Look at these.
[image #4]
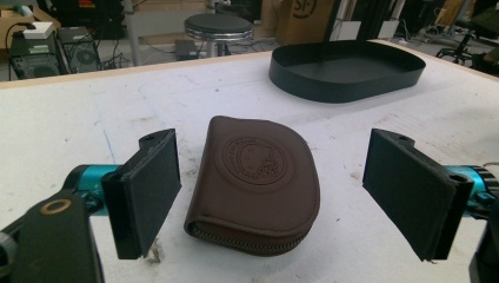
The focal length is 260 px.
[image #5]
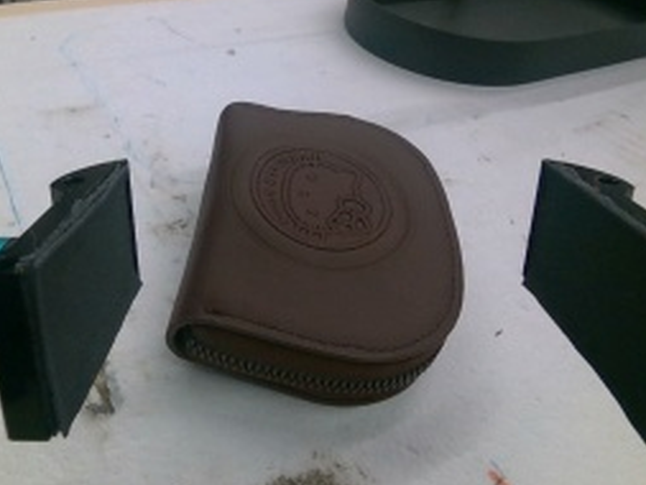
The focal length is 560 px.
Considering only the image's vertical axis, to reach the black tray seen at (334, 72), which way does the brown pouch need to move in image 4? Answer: Up
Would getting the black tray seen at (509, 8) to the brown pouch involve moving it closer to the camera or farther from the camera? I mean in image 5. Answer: Closer
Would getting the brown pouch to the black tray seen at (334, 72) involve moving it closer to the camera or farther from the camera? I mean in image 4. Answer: Farther
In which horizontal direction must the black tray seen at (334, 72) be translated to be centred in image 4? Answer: Left
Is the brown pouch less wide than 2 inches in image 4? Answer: Nope
